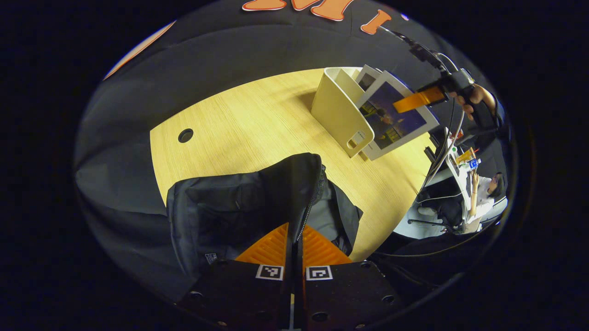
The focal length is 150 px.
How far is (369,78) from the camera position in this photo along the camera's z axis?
0.296 m

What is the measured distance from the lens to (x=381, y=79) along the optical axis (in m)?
0.199

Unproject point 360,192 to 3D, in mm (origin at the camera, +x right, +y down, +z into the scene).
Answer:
(195, 74, 384)

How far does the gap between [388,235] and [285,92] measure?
0.667 m

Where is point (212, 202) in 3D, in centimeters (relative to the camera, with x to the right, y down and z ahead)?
(-16.9, 7.8, 27.2)

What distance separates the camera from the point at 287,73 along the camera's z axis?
1.759ft

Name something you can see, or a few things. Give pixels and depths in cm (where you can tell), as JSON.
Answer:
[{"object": "picture-cover book", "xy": [391, 120], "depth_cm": 24.3}, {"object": "black schoolbag", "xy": [229, 207], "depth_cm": 28.0}, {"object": "wooden table", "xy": [239, 124], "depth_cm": 40.4}, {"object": "cream bookshelf", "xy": [336, 110], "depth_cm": 35.3}, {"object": "person", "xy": [483, 193]}]

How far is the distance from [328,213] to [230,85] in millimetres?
581

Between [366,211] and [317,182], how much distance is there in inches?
11.89

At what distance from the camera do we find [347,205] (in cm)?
33.2

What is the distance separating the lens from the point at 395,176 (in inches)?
16.83

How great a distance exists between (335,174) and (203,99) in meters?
0.549

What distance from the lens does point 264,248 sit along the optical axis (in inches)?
3.64

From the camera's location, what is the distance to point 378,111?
259mm

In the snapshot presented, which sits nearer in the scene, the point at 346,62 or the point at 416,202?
the point at 346,62

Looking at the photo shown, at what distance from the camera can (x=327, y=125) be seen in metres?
0.427

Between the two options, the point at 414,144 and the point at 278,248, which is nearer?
the point at 278,248

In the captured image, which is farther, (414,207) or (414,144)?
(414,207)
